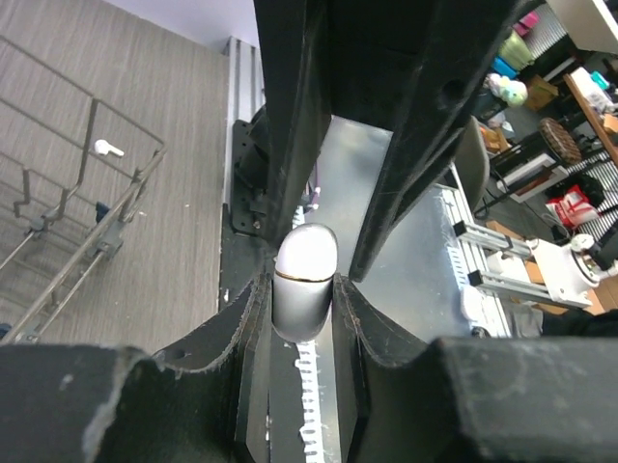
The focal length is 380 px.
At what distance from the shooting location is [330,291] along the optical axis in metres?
0.139

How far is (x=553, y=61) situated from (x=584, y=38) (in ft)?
12.589

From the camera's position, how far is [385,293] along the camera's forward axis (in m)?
0.600

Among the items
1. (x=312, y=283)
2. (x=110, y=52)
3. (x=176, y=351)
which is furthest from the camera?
(x=110, y=52)

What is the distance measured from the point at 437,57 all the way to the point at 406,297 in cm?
54.4

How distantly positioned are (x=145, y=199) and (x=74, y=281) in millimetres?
125

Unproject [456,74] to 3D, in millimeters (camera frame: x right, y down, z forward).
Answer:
(45, -49, 116)

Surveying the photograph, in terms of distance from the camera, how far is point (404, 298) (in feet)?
2.030

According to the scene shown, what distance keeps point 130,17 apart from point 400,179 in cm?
62.0

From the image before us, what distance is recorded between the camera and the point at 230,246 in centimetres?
48.4

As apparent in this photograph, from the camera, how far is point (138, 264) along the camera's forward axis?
0.410 metres

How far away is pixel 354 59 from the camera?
0.154m

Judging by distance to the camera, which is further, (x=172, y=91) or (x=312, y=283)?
(x=172, y=91)

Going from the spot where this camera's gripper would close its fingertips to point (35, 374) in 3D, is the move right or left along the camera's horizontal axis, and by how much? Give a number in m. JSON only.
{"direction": "left", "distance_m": 0.020}

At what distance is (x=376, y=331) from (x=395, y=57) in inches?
4.35

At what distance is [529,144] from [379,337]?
3114 mm

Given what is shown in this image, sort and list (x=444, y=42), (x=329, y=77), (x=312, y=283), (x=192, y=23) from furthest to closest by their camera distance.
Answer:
1. (x=192, y=23)
2. (x=329, y=77)
3. (x=312, y=283)
4. (x=444, y=42)

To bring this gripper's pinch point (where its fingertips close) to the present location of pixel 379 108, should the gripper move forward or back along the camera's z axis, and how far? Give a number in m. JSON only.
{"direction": "forward", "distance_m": 0.024}

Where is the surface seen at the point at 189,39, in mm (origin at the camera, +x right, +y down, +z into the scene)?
(-215, -349, 673)

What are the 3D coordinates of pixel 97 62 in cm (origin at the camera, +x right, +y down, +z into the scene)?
(-28.6, -23.0, 50.3)

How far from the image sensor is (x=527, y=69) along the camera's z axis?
156.62 inches

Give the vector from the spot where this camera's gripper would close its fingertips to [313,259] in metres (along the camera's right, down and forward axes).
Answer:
(0.005, -0.009, -0.015)

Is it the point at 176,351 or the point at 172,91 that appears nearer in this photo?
the point at 176,351

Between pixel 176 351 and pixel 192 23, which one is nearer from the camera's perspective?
pixel 176 351

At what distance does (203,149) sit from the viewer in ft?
1.752

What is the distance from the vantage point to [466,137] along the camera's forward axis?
117.5cm

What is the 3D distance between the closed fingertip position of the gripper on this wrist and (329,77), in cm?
8.7
